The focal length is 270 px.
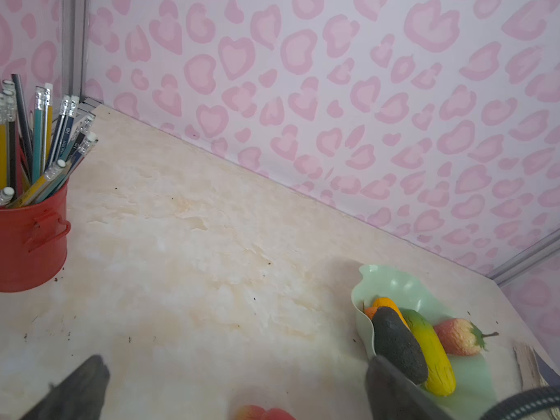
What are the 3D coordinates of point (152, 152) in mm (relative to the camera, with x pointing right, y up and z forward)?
(-251, 106, 505)

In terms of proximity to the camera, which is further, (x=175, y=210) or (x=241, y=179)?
(x=241, y=179)

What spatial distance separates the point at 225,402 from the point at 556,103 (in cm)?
78.9

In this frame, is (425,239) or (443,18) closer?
(443,18)

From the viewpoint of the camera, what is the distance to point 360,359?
424 millimetres

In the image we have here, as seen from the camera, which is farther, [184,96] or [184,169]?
[184,96]

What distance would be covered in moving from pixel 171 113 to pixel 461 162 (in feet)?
2.191

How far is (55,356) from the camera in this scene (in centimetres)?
22.6

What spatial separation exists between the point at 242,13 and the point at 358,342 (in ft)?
1.841

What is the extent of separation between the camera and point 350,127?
0.637m

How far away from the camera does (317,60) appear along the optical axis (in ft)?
1.828

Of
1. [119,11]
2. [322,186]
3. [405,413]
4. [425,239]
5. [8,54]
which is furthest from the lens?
[425,239]

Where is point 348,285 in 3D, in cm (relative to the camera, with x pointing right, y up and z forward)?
(11.9, -13.1, 53.1)

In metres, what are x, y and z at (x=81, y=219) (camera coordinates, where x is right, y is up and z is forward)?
(-0.269, -0.013, 0.332)

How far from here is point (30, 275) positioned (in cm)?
23.8

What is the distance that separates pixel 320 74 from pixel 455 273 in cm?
58.3

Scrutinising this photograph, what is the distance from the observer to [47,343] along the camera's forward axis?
0.229m

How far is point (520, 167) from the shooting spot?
71.9cm

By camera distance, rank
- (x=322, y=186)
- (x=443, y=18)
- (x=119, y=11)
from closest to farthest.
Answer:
(x=119, y=11)
(x=443, y=18)
(x=322, y=186)

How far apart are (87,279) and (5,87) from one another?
20.2 cm

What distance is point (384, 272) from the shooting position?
512 millimetres

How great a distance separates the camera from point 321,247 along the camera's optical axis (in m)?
0.570

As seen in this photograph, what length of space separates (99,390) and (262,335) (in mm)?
301
